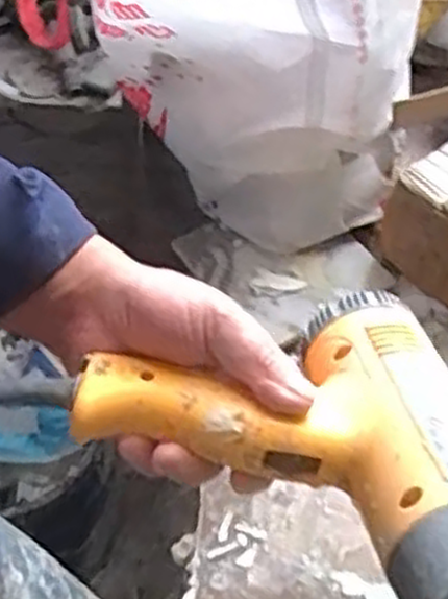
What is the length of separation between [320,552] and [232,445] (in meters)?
0.274

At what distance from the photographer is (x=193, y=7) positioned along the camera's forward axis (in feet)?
2.035

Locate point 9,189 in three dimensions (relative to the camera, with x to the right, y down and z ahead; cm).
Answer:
(-11.3, -5.8, 43.6)

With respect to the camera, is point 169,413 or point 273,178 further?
point 273,178

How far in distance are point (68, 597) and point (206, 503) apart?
0.126m

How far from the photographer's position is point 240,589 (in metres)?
0.634

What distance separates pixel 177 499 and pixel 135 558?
113mm

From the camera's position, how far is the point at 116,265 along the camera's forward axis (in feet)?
1.439

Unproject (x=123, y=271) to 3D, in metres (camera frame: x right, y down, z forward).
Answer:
(-0.052, -0.015, 0.437)

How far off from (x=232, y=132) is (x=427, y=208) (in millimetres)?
181

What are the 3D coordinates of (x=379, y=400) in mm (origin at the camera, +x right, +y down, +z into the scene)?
(76, 48, 419)

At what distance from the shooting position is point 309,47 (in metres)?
0.648

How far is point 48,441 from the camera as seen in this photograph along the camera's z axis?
1114 mm

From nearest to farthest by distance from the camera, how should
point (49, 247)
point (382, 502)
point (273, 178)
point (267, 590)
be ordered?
1. point (382, 502)
2. point (49, 247)
3. point (267, 590)
4. point (273, 178)

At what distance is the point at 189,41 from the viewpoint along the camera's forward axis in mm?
702

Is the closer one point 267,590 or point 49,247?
point 49,247

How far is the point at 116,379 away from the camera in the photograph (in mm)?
418

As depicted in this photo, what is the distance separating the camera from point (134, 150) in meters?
1.068

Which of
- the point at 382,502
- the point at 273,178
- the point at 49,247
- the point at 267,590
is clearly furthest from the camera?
the point at 273,178

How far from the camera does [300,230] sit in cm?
78.6

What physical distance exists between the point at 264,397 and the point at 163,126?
1.394ft

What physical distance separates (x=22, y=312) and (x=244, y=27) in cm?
33.3
